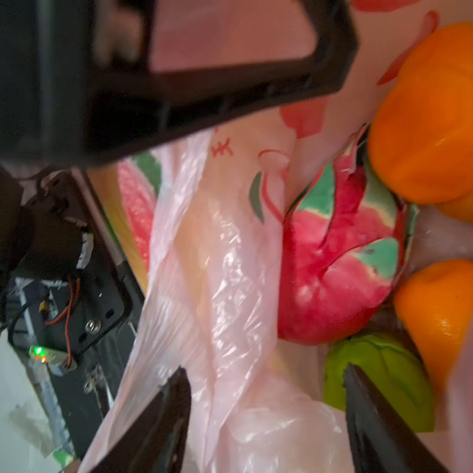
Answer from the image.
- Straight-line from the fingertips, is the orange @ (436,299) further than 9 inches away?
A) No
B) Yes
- A)
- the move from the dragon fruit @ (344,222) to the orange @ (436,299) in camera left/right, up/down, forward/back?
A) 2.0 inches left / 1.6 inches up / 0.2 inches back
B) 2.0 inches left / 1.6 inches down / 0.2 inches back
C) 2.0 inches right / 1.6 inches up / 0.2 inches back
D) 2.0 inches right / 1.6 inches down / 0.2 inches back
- D)
